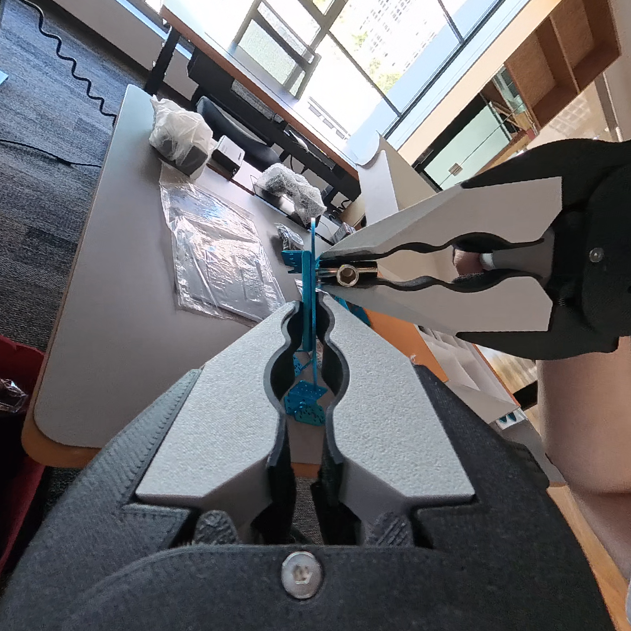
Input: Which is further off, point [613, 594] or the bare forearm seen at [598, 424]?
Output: Point [613, 594] is further.
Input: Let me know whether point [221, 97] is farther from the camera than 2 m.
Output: no
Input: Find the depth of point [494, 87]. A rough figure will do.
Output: Roughly 3.4 m.
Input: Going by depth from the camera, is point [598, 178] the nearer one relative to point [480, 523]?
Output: no
